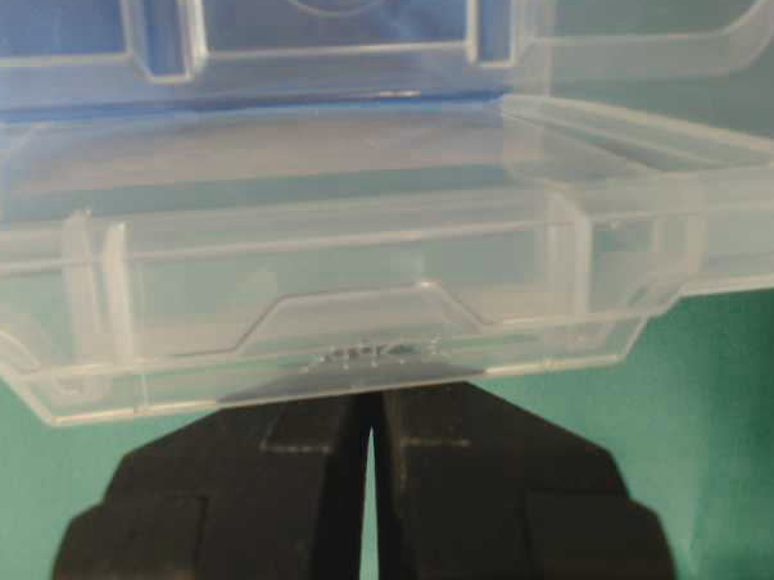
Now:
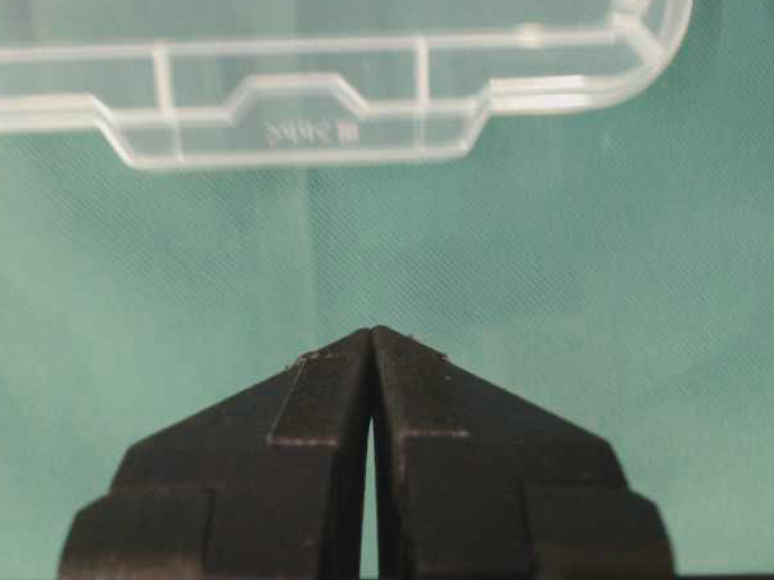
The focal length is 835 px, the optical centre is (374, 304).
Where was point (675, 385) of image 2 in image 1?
out of view
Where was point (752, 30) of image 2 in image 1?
out of view
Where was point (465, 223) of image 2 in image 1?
out of view
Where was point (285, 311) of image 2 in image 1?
out of view
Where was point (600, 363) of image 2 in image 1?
out of view
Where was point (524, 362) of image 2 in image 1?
out of view
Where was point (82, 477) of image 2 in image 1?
out of view
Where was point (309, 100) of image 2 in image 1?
moved
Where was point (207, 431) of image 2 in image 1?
on the gripper
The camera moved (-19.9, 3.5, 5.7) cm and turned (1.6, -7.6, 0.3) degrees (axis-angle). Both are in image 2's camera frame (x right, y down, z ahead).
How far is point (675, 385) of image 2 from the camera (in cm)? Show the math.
Match in image 1: out of view, so can't triangulate
Depth ≈ 22.9 cm
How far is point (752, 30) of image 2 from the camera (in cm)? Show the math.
Match in image 1: out of view, so can't triangulate
Depth ≈ 20.5 cm
